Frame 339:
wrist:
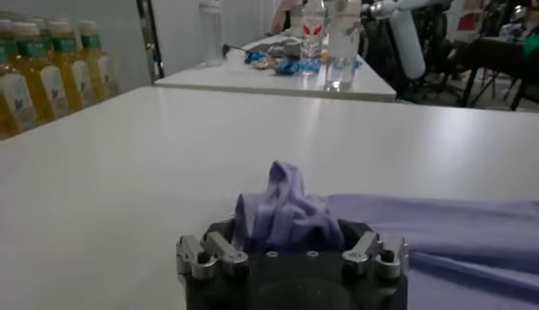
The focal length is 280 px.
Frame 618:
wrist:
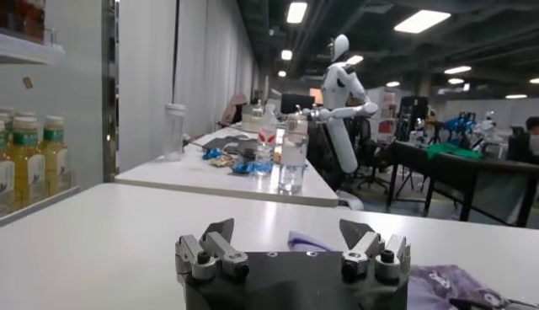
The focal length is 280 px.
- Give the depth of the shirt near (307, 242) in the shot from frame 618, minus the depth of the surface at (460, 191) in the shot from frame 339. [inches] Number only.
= 6.2
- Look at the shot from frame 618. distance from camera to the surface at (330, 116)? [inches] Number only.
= 79.0
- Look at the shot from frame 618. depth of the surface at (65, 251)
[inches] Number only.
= 14.6
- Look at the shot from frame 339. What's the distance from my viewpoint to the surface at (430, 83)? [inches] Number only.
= 124.9
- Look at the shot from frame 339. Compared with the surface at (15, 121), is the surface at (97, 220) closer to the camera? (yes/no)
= yes
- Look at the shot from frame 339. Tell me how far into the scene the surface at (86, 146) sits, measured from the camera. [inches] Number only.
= 14.4
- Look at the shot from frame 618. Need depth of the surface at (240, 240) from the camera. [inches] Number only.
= 17.7
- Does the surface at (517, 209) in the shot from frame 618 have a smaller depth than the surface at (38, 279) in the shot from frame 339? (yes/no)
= no
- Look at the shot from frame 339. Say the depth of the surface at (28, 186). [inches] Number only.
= 11.1
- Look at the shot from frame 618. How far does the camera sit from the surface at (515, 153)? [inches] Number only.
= 137.2
